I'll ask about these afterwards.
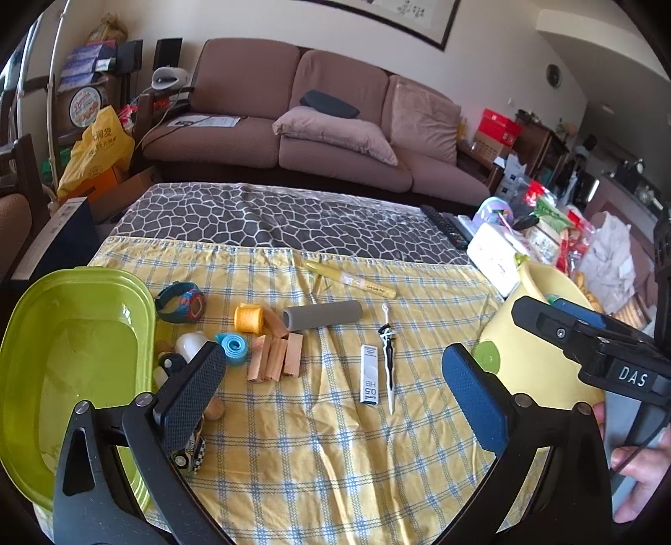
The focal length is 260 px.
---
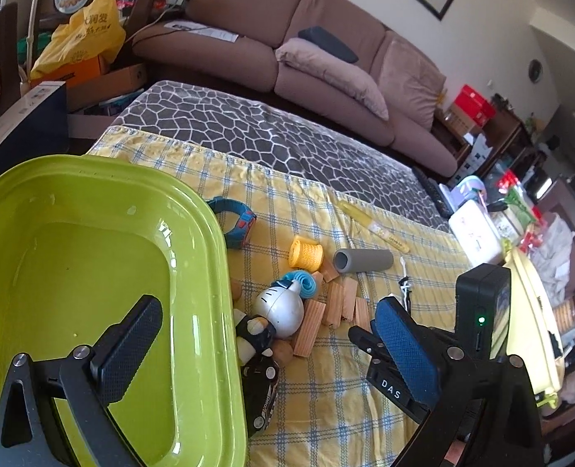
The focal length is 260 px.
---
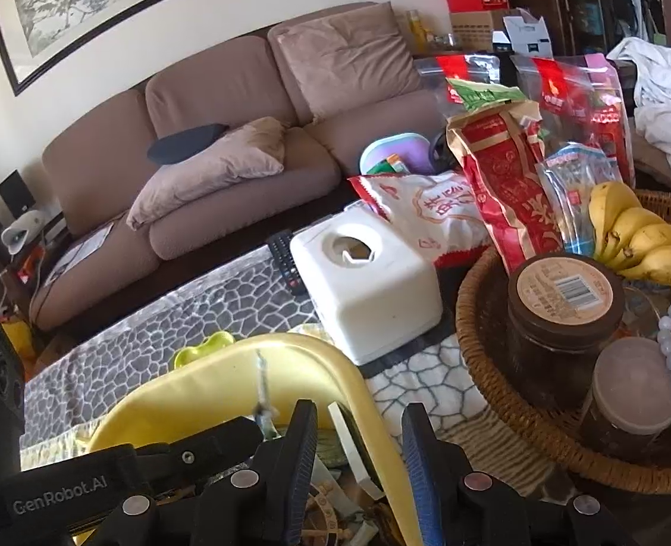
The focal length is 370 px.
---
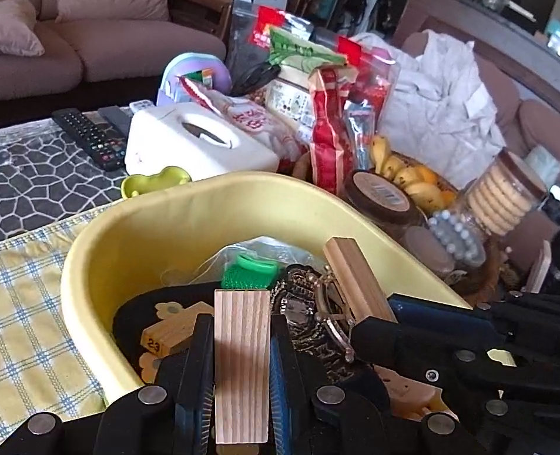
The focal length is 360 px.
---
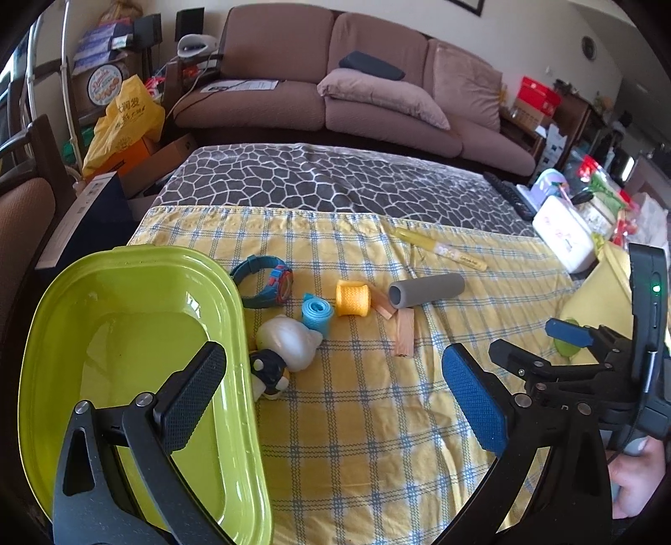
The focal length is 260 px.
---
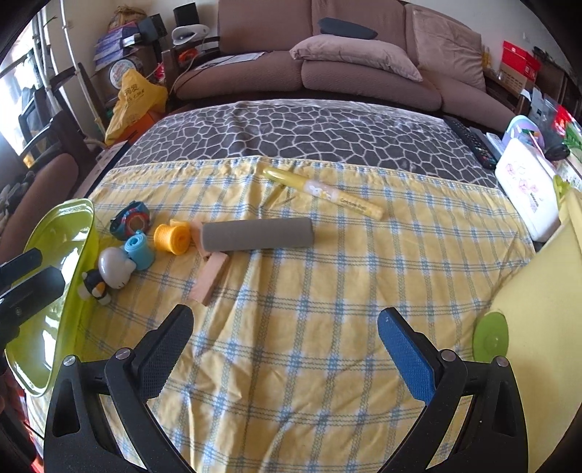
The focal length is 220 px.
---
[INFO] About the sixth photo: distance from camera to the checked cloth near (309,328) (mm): 170
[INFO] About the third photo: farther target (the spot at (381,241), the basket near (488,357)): spot at (381,241)
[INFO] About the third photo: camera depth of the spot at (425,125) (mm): 1142
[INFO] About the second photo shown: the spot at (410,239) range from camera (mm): 432
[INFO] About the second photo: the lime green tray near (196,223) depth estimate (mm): 196
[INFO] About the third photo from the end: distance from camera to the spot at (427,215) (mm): 535
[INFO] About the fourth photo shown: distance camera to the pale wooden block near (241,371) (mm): 105
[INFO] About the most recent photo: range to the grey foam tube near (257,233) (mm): 195
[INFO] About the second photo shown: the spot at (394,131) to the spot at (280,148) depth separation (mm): 715
